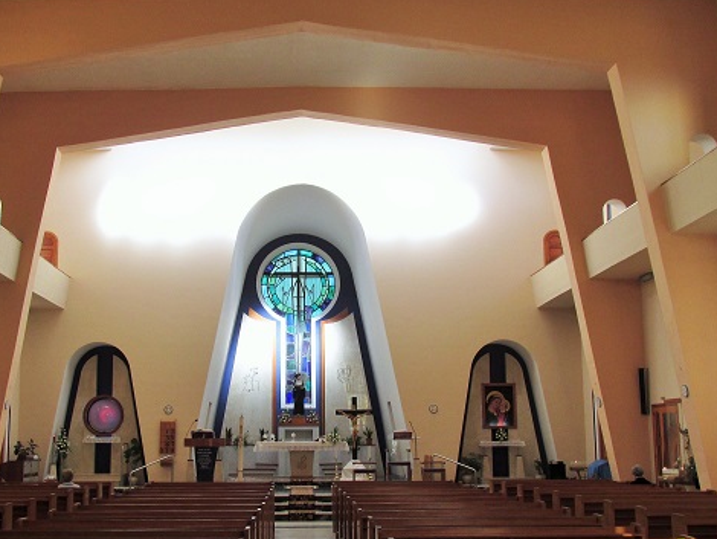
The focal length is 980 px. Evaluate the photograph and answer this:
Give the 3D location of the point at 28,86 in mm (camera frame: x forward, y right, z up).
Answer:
(12494, -4240, 2352)

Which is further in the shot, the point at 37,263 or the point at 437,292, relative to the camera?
the point at 437,292

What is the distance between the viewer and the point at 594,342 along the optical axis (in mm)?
12612

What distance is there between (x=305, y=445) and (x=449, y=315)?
10.7 feet

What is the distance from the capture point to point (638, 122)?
1023cm

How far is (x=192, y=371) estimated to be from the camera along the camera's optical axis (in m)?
16.2

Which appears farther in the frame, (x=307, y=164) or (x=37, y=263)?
(x=307, y=164)

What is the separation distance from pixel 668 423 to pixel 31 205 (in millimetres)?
8482

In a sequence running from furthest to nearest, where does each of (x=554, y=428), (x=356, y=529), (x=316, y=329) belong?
(x=316, y=329), (x=554, y=428), (x=356, y=529)

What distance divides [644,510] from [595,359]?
6.62 metres

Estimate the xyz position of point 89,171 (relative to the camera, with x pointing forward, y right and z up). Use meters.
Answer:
(16.25, -4.50, 1.63)

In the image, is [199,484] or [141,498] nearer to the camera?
[141,498]

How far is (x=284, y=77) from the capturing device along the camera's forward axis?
12652 millimetres

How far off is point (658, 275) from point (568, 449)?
21.1 feet

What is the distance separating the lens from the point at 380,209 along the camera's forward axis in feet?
55.0

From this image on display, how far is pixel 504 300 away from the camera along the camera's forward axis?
16704 millimetres

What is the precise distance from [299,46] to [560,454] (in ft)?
27.1

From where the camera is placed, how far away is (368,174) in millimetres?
16755

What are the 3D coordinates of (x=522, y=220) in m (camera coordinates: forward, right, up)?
(16.78, 2.75, 0.81)

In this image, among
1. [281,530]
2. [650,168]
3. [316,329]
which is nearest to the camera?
[650,168]

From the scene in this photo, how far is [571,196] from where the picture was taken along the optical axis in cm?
1268

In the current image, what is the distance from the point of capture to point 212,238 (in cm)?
1644

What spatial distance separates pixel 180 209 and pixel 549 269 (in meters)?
6.14
